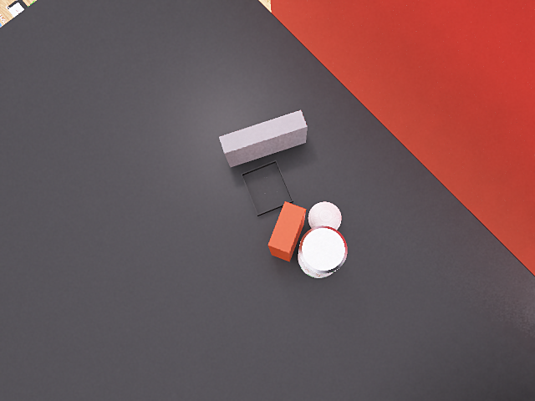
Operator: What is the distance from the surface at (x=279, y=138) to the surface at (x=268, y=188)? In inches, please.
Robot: 4in
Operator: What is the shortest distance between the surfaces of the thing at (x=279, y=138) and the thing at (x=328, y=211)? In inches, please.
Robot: 4in
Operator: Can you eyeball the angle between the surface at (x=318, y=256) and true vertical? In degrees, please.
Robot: 90°
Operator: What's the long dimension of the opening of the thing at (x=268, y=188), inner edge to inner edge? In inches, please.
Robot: 3in
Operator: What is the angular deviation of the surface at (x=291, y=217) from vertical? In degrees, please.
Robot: 90°
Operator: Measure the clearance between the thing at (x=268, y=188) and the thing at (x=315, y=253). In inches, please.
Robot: 3in
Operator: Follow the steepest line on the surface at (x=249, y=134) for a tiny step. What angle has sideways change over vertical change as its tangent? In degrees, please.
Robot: 90°
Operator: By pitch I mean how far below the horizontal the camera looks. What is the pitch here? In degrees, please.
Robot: 77°
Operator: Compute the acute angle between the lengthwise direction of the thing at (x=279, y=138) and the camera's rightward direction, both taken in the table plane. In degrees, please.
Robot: 18°
